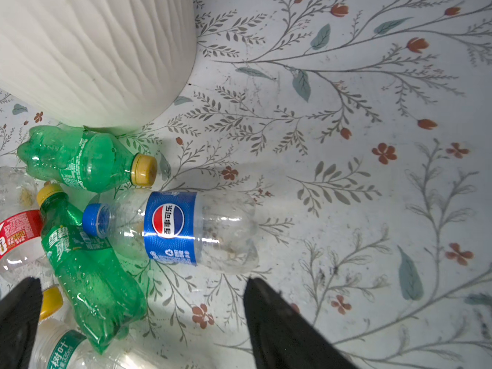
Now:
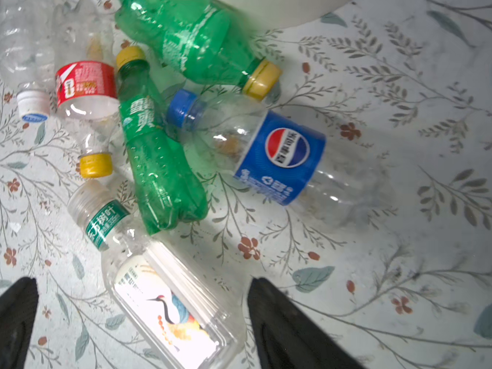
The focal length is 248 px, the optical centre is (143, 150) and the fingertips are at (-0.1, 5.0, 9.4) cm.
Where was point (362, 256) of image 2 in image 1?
[289, 274]
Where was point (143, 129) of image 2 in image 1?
[62, 257]
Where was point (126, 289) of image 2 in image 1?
out of view
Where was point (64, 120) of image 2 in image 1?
[12, 273]
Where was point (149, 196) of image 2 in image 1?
[83, 316]
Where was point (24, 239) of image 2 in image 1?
out of view
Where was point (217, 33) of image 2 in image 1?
[94, 155]
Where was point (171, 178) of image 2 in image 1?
[96, 289]
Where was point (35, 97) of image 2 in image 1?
out of view
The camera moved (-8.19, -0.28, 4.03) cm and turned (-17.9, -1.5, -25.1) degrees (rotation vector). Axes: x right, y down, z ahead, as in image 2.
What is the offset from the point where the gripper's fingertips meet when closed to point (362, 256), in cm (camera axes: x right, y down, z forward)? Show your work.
Same point in image 1: (289, 274)
Lens distortion: small
With the camera's turn undone = (289, 274) rotated by (17.9, 1.5, 25.1) degrees = (235, 235)
Disparity in x = 235 − 362 = -127 px
Pixels from centre = 235 − 143 = 92 px
Depth = (focal length × move right − pixels from centre × move ahead) ÷ disparity = (248 × (-8.19) − 92 × 4.03) ÷ (-127) = (-2031.12 − 370.76) ÷ (-127) = -2401.88 ÷ (-127) = 18.9 cm
Right of the camera ≈ 16.8 cm
Down from the camera ≈ 7.7 cm
From the fingertips = (right, down, depth) − fingertips = (16.8, 7.7, 18.9) − (-0.1, 5.0, 9.4) = (16.9, 2.7, 9.5) cm
Between the fingers? no
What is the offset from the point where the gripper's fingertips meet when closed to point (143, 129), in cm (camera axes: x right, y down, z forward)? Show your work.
Same point in image 1: (62, 257)
Lens distortion: small
With the camera's turn undone = (62, 257) rotated by (17.9, 1.5, 25.1) degrees = (54, 136)
Disparity in x = 54 − 143 = -89 px
Pixels from centre = 54 − 143 = -89 px
Depth = (focal length × move right − pixels from centre × move ahead) ÷ disparity = (248 × (-8.19) − (-89) × 4.03) ÷ (-89) = (-2031.12 − (-358.67)) ÷ (-89) = -1672.45 ÷ (-89) = 18.8 cm
Right of the camera ≈ 0.0 cm
Down from the camera ≈ -1.4 cm
From the fingertips = (right, down, depth) − fingertips = (0.0, -1.4, 18.8) − (-0.1, 5.0, 9.4) = (0.1, -6.4, 9.4) cm
Between the fingers? no
